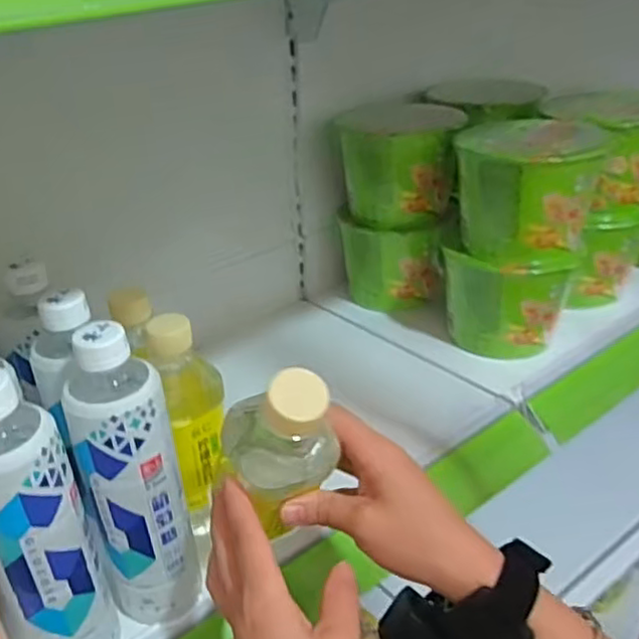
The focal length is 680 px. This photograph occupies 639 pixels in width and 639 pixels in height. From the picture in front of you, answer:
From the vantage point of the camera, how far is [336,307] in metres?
0.83

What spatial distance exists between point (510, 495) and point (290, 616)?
55.1cm

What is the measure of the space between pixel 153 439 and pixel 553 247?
0.43 meters

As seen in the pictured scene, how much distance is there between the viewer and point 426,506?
1.220ft

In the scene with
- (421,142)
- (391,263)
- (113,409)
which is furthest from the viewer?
(391,263)

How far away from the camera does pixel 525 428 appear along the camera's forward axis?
621mm

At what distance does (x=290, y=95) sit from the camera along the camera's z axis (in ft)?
2.45

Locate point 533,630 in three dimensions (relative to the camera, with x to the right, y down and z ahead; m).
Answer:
(0.106, 0.157, 0.349)

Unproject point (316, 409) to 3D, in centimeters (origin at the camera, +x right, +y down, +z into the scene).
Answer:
(-0.3, 4.6, 34.1)

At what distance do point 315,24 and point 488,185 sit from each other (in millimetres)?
242

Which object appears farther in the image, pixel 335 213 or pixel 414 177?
pixel 335 213

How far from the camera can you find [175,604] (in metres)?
0.44

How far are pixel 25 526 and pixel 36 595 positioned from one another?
5.1 centimetres

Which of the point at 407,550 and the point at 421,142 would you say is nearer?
the point at 407,550

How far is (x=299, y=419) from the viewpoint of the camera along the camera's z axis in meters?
0.34

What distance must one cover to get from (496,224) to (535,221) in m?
0.03

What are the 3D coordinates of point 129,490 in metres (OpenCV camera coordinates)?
(-0.113, 0.102, 0.388)

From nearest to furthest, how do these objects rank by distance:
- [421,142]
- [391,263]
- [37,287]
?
[37,287], [421,142], [391,263]

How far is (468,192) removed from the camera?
67.0 centimetres

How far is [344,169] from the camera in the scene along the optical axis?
771mm

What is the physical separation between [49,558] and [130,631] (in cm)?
11.6

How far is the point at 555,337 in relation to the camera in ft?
2.45
